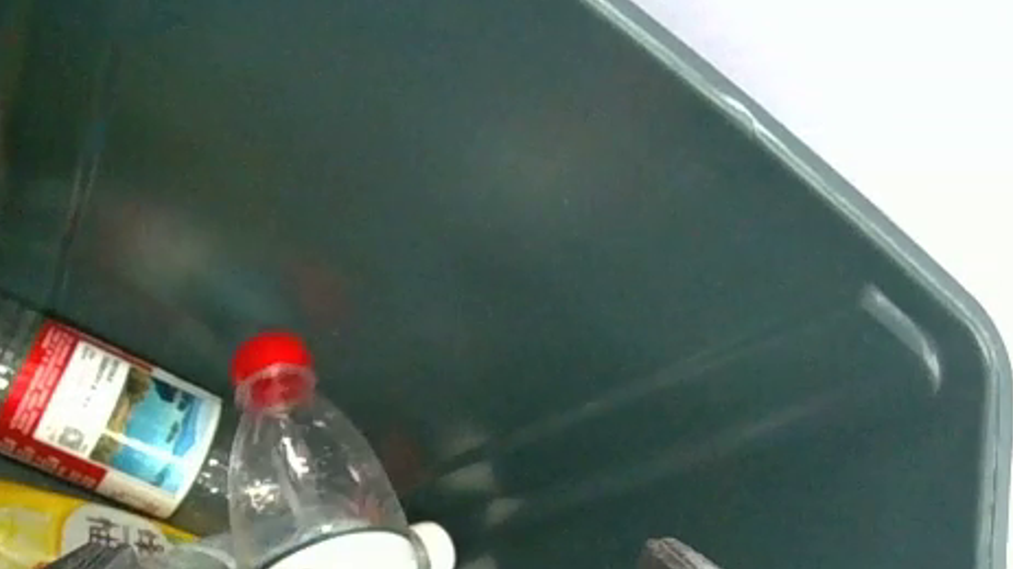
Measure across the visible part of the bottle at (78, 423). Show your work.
Physical size ≈ 6.1 cm
Edges: (57, 475), (111, 346)
Apparent size = sqrt((111 - 57)^2 + (475 - 346)^2) = 140 px
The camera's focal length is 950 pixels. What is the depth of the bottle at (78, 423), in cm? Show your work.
Depth = focal length * physical size / apparent size = 950 * 6.1 / 140 = 41.4 cm
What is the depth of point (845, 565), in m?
0.27
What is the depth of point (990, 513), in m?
0.24
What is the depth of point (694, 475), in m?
0.34
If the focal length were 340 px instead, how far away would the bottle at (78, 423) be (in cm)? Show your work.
Depth = focal length * physical size / apparent size = 340 * 6.1 / 140 = 14.8 cm
